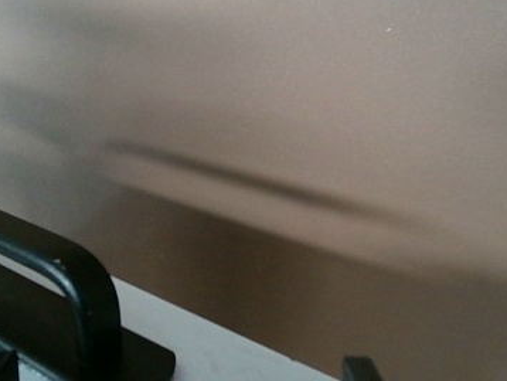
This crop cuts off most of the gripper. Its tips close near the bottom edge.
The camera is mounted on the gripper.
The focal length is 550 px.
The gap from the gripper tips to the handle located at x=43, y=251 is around 6 cm.
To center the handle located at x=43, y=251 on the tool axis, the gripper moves 4 cm left and 3 cm up.
